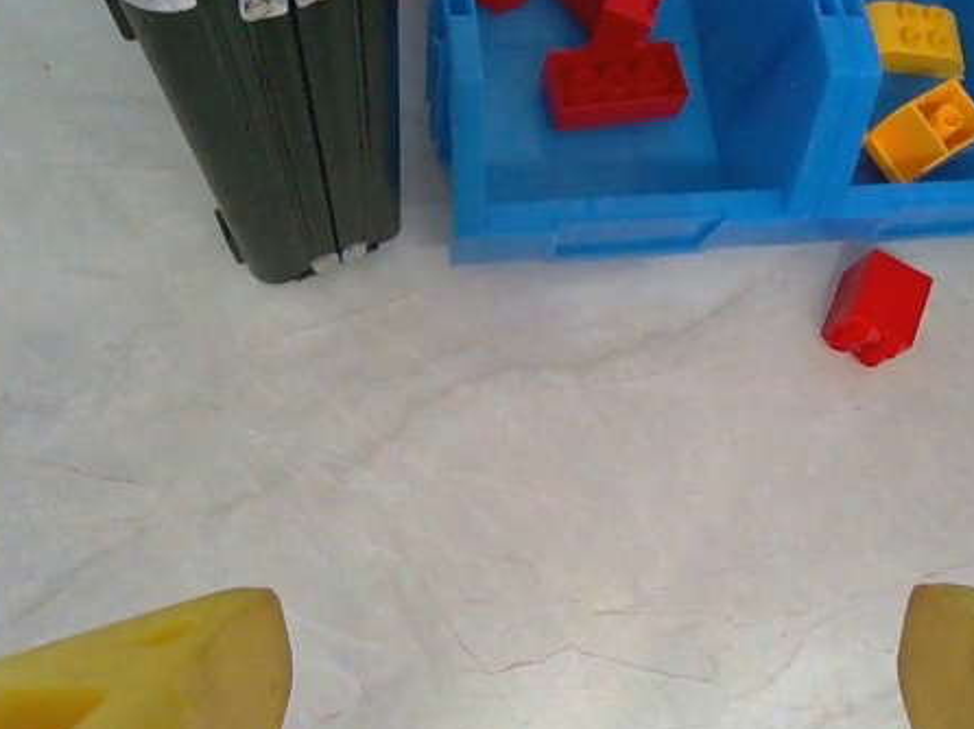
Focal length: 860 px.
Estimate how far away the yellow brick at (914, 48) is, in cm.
46.2
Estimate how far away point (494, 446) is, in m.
0.365
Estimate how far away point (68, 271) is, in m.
0.352
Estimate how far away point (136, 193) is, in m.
0.368
